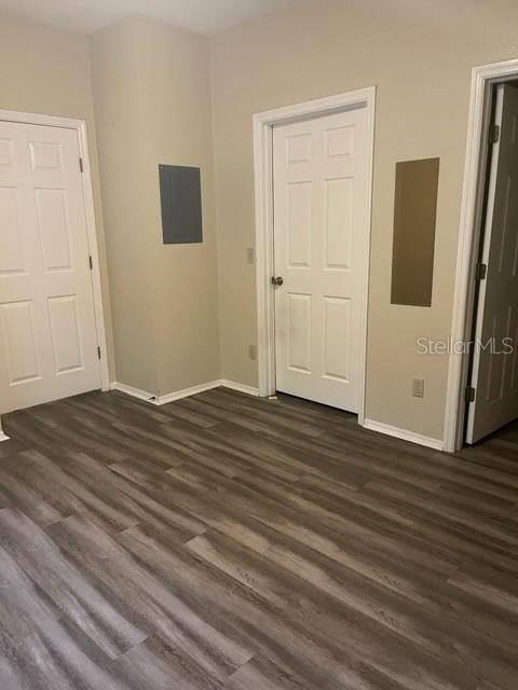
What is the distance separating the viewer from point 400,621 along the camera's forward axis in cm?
178

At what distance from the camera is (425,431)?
3123 millimetres

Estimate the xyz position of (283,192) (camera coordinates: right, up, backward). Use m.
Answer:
(0.17, 1.10, -3.67)

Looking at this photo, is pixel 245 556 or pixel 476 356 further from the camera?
pixel 476 356

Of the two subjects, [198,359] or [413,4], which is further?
[198,359]

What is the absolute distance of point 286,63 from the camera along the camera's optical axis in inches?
131

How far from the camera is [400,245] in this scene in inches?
118

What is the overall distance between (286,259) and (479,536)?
2.26m

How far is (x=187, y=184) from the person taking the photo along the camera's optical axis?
150 inches

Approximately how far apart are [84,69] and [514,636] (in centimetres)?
420

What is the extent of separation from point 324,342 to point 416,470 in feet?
3.87

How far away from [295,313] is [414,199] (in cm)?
125

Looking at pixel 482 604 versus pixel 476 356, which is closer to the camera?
pixel 482 604

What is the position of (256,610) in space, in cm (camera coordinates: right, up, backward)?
(-1, -96, -184)

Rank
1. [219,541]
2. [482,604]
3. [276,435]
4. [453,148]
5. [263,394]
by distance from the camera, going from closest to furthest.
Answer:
1. [482,604]
2. [219,541]
3. [453,148]
4. [276,435]
5. [263,394]

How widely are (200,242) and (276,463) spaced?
1.89m

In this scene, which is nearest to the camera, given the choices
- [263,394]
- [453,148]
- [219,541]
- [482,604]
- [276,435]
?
[482,604]

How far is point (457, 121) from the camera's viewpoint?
105 inches

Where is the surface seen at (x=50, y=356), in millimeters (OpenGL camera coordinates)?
(-1610, -87, -3938)

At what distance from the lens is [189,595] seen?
6.30 feet

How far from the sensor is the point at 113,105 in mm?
3652

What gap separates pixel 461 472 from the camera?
2797mm

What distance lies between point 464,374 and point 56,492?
7.71ft
